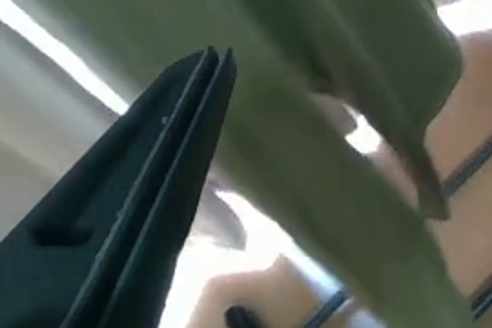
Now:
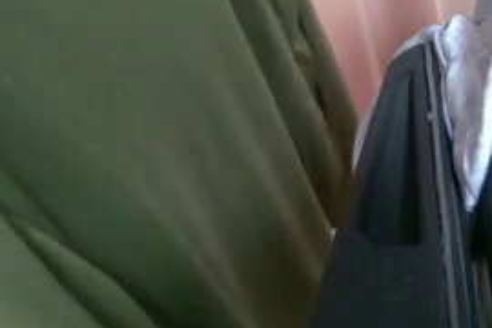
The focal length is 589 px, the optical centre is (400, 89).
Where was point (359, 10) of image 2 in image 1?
out of view
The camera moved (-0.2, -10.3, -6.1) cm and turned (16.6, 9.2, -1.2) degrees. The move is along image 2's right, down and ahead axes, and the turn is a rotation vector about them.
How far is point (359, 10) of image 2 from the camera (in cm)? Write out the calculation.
In image 1: out of view, so can't triangulate
Estimated depth ≈ 84.0 cm
